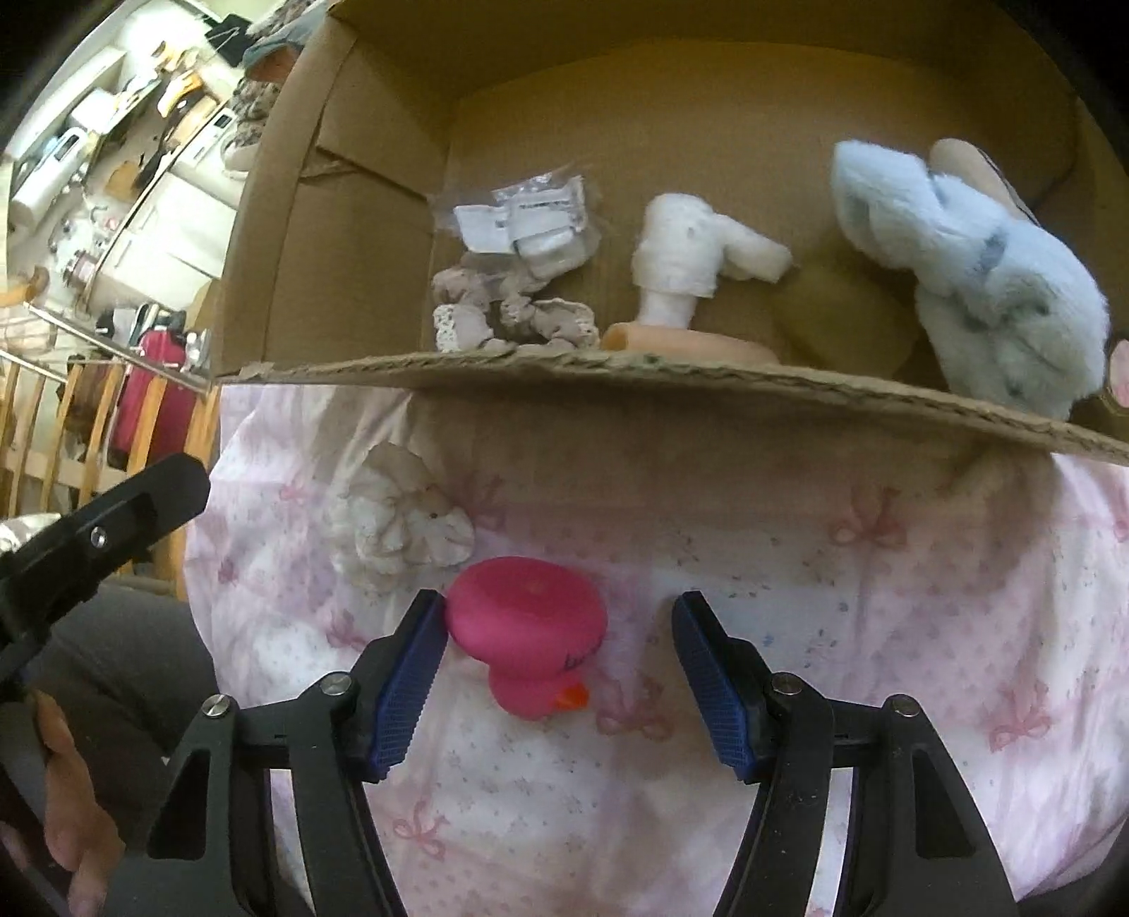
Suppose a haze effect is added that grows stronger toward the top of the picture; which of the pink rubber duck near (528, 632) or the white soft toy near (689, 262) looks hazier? the white soft toy
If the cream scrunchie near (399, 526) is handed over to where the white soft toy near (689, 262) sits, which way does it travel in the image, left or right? right
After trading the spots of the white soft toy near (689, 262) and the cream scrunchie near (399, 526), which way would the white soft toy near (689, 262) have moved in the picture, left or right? left
